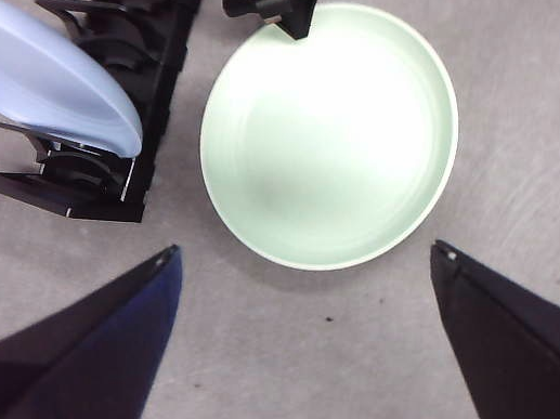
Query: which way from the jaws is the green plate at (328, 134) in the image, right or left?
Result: right
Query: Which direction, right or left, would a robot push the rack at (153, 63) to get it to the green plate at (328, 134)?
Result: right
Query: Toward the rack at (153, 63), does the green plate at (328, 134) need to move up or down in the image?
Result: up
